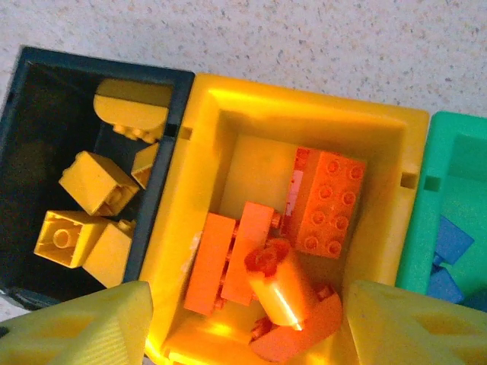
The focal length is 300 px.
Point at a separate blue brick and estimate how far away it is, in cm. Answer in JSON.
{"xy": [453, 241], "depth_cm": 16.8}
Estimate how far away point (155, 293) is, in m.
0.155
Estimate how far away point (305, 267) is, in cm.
20.1
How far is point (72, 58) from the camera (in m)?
0.179
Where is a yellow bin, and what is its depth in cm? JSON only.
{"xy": [244, 128], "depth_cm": 21.1}
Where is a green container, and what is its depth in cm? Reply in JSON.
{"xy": [452, 192], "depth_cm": 19.9}
